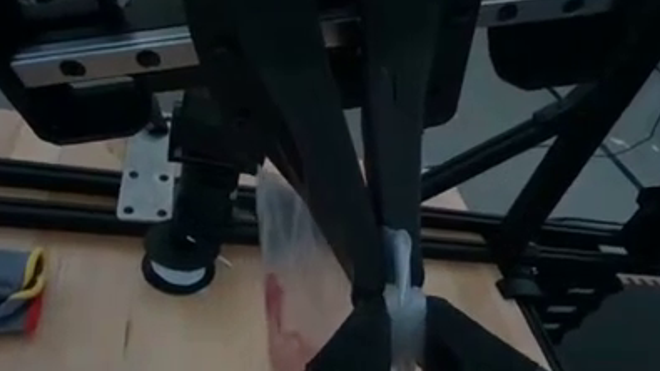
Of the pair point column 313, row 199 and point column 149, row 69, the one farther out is point column 149, row 69.
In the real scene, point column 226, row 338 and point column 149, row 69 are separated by 36 cm, point to point.
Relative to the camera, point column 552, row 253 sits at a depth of 67 cm.
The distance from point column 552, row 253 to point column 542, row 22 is 56 cm.
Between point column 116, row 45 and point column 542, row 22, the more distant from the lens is point column 542, row 22.
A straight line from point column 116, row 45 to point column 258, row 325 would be 37 cm long.
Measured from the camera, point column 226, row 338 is 47 cm away.
